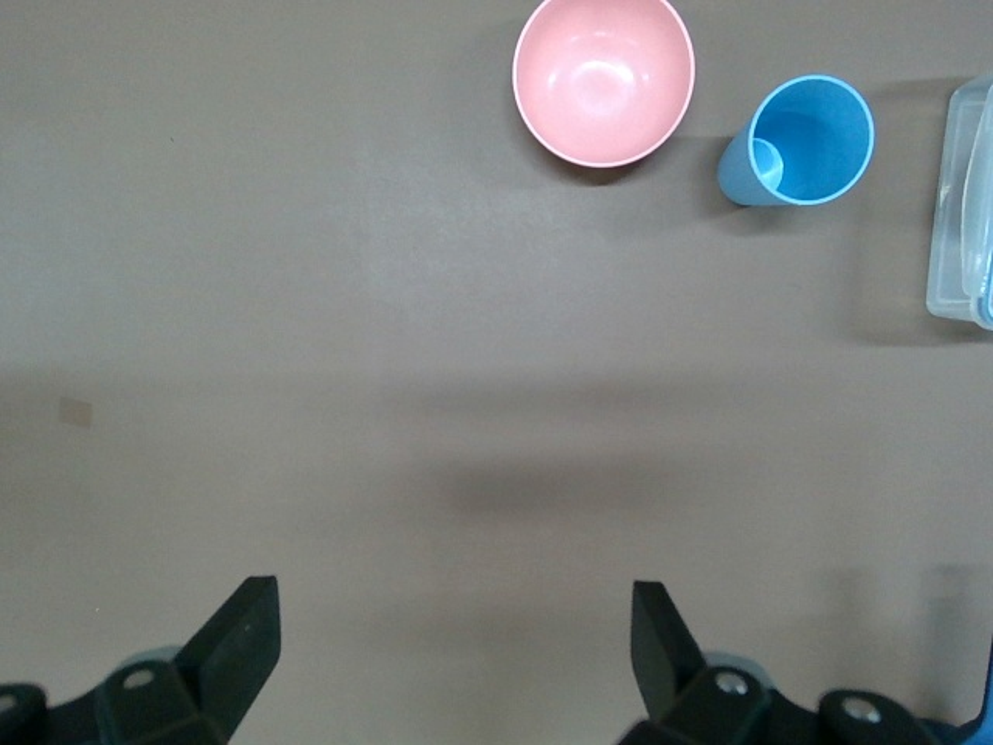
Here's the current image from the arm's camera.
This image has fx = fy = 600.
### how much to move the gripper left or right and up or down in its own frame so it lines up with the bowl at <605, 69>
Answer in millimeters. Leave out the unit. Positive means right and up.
98, 266

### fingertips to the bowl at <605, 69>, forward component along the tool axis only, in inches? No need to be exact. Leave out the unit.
14

